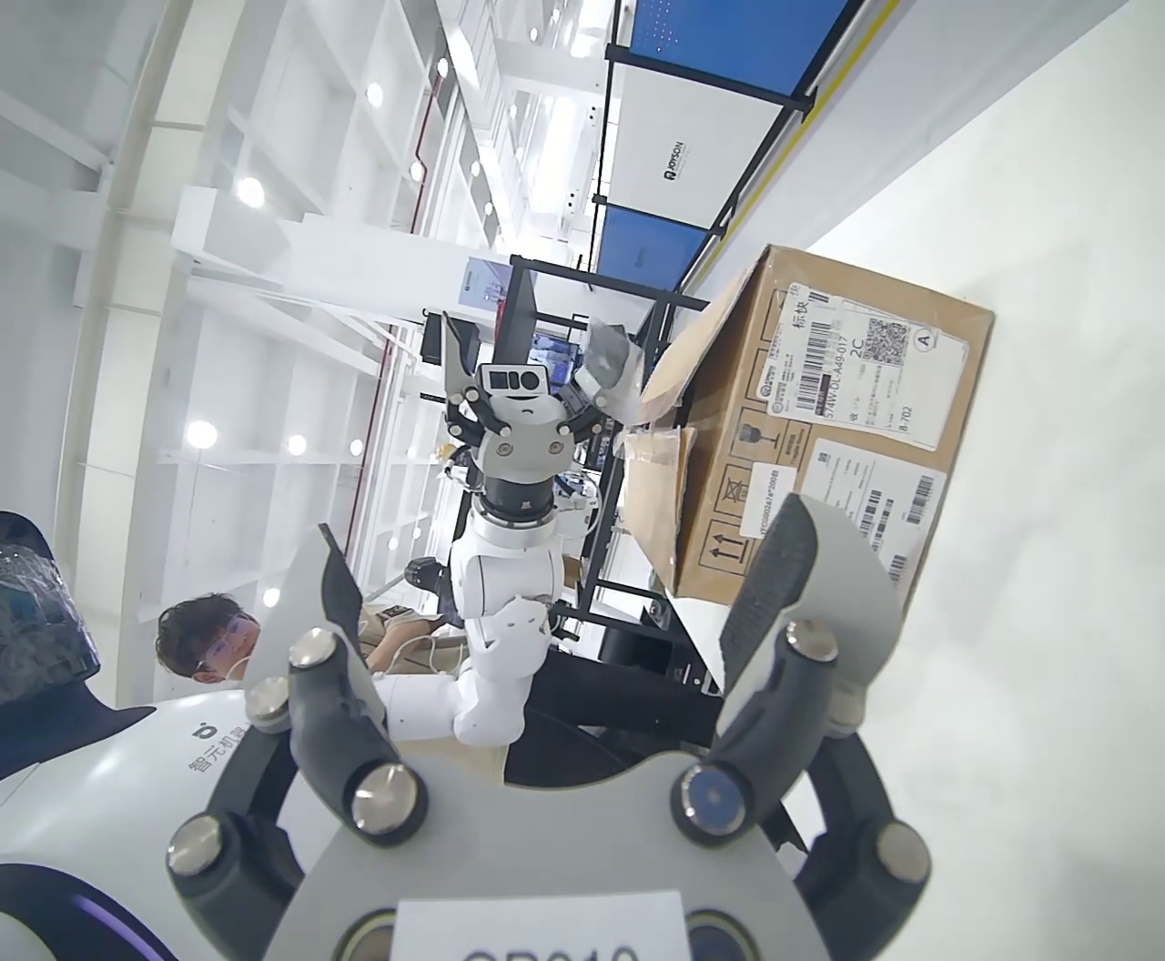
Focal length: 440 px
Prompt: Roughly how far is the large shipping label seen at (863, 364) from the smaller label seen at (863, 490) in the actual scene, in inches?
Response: 3.4 inches

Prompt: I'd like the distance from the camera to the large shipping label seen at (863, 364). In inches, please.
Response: 11.5 inches

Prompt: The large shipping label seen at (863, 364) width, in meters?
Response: 0.082 meters

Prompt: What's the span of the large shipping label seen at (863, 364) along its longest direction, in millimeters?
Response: 133 millimeters

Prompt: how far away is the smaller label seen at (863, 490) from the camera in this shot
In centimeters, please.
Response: 29.8 centimeters

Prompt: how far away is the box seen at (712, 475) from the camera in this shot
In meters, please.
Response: 0.301 meters

